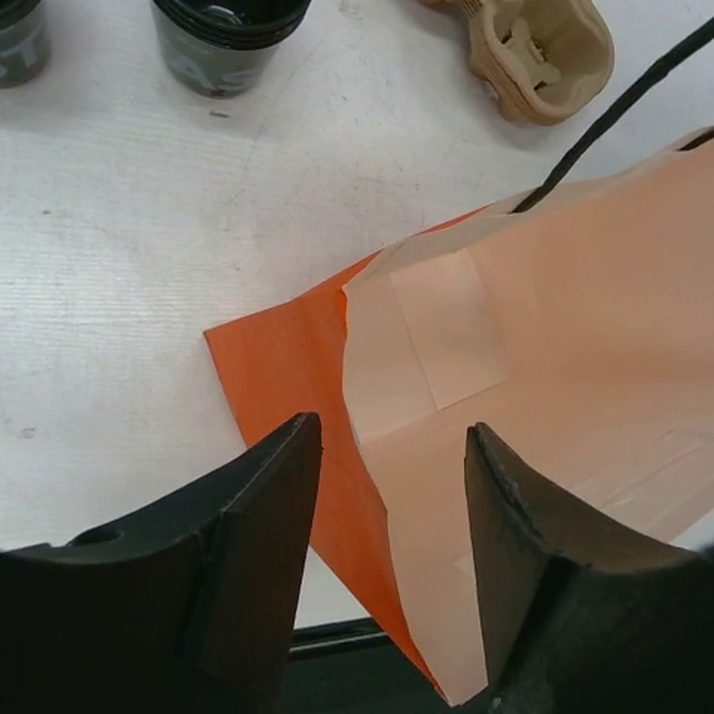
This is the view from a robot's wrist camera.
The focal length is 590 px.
Prompt: In image terms, is the needed movement of the round black plastic lid located at (243, 26) to the left or to the right to align it with the gripper?
Response: right

Prompt: Is the takeout coffee cup located at (220, 43) right or left of the gripper's fingertips from this viewpoint?
Response: left

